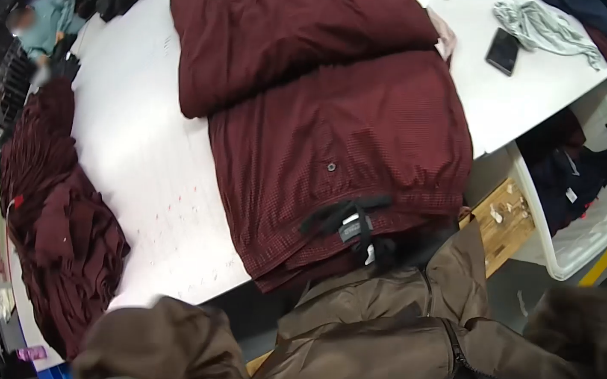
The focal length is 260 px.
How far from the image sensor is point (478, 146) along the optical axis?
409 millimetres

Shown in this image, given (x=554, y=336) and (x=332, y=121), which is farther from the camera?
(x=332, y=121)

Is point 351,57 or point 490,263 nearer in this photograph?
point 351,57

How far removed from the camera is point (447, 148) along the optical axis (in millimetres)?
374

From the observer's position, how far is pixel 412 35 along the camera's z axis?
0.422 metres

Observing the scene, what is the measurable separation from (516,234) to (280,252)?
2.070 ft

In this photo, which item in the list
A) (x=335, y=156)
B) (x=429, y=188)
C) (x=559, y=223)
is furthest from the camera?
(x=559, y=223)

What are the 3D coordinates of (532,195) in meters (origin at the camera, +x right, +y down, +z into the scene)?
(0.630, 0.008, 0.524)

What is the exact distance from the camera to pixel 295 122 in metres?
0.439

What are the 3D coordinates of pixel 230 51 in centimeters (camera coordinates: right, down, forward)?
(-14.9, -27.0, 45.4)

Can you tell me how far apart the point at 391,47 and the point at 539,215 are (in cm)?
59.6

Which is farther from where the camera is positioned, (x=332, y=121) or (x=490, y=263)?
(x=490, y=263)

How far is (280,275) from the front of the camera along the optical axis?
0.405m

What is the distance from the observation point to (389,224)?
0.388 m

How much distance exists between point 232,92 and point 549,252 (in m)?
0.891

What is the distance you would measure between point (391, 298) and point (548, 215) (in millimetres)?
1050

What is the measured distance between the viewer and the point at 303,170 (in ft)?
1.368

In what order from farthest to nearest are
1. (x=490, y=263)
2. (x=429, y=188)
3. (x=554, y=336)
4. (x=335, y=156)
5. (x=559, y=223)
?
1. (x=559, y=223)
2. (x=490, y=263)
3. (x=335, y=156)
4. (x=429, y=188)
5. (x=554, y=336)

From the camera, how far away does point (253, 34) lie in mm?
432

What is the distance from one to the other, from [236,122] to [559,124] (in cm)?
131.9

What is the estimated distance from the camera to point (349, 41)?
42.3 centimetres

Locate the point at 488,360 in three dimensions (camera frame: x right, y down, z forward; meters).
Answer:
(0.173, 0.165, 0.166)

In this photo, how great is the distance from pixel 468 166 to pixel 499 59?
33.9 cm
